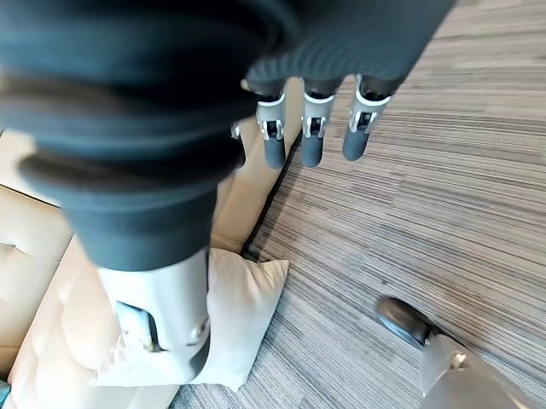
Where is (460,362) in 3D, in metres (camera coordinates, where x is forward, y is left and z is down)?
(0.346, -0.257, 0.190)

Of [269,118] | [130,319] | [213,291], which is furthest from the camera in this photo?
[213,291]

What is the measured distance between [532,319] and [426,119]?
487mm

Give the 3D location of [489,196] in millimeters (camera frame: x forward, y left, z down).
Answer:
(562, -475, -41)

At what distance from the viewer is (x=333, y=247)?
0.743 meters

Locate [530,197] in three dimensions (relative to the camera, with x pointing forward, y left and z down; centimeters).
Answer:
(52.1, -52.3, -3.6)

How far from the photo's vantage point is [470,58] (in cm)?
67.0

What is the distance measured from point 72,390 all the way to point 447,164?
106.2 cm

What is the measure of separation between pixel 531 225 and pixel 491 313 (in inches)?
7.26

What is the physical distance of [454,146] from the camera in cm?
63.3

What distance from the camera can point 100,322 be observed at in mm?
669

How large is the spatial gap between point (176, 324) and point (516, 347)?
65.1cm

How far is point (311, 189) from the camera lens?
0.850 m

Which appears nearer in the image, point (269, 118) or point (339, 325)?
point (269, 118)

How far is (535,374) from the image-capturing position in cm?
44.3

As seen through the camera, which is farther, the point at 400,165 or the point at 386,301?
the point at 400,165

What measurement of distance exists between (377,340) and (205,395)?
0.584 metres

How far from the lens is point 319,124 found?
0.144 metres

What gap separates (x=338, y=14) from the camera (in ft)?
0.175

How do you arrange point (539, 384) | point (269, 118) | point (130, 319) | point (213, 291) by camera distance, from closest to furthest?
point (130, 319)
point (269, 118)
point (539, 384)
point (213, 291)

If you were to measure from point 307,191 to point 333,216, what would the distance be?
0.130 meters

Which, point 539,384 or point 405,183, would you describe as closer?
point 539,384

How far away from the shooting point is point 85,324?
69.7 cm
